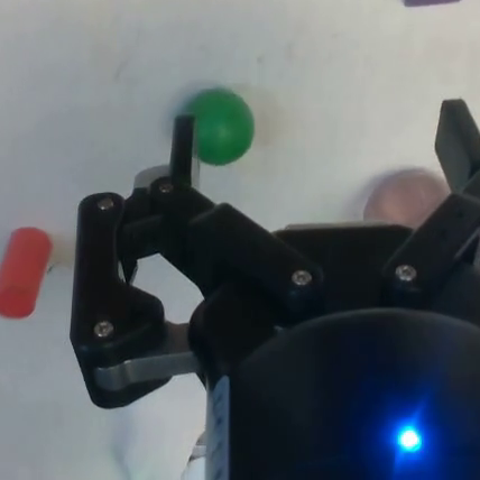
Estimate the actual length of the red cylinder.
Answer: 6.6 cm
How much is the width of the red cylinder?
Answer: 2.9 cm
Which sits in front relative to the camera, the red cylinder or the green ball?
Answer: The green ball
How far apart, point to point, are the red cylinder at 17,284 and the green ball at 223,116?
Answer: 17.4 cm
